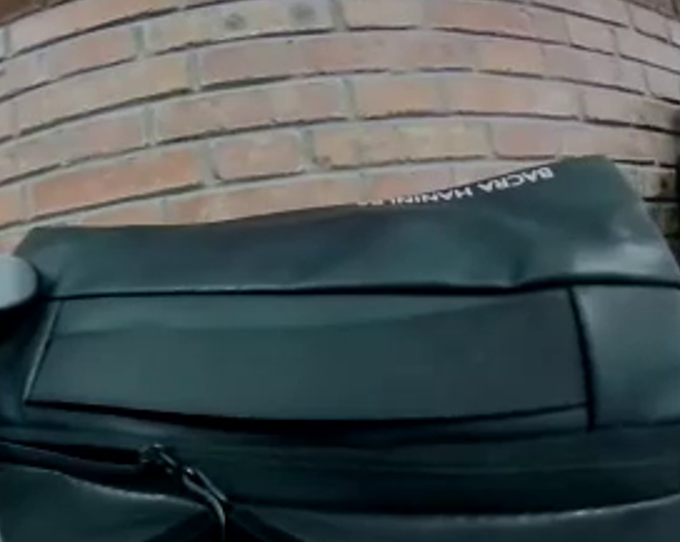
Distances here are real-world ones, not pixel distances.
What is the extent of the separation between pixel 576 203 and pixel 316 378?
0.338 ft

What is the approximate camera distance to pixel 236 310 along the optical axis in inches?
5.14

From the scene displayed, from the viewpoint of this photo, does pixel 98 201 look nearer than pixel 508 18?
Yes

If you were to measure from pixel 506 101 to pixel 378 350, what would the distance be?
0.517 metres

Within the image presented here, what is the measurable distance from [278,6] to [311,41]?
0.062m

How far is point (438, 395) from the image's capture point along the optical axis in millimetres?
118

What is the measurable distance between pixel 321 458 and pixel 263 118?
41.7cm

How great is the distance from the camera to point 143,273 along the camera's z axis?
0.136m

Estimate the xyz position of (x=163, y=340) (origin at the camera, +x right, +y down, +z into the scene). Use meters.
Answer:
(-0.063, 0.025, 0.124)

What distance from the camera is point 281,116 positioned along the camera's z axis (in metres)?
0.446

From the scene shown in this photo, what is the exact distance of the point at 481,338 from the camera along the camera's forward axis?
114mm

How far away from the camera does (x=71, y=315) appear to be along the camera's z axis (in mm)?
128

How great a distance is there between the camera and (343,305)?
13.0 cm

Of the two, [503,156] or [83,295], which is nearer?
[83,295]

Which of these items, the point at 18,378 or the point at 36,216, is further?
the point at 36,216

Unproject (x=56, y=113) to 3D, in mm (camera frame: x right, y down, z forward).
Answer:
(-338, -214, 377)

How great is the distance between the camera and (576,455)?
0.371ft

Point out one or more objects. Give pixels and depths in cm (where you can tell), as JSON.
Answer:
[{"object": "slider", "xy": [163, 465]}, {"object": "zipper", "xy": [486, 475], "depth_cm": 11.5}]
